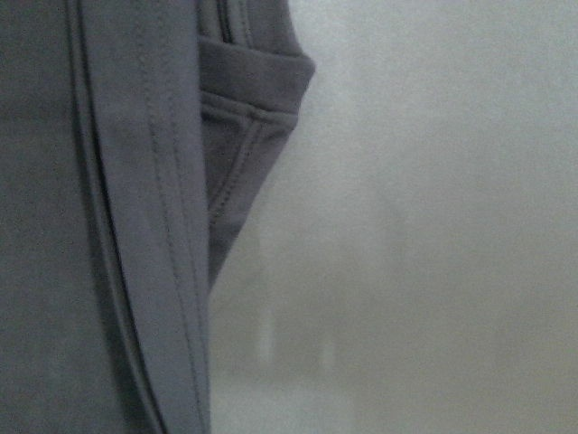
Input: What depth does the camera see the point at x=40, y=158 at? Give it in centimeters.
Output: 13.8 cm
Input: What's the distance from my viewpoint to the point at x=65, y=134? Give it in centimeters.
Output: 13.8 cm
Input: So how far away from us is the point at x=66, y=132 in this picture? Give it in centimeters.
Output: 13.8 cm
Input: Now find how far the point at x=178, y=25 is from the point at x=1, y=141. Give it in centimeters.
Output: 7.0 cm
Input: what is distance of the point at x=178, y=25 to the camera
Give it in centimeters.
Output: 13.4 cm
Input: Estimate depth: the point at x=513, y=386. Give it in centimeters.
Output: 17.9 cm
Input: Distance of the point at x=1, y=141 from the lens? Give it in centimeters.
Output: 13.7 cm
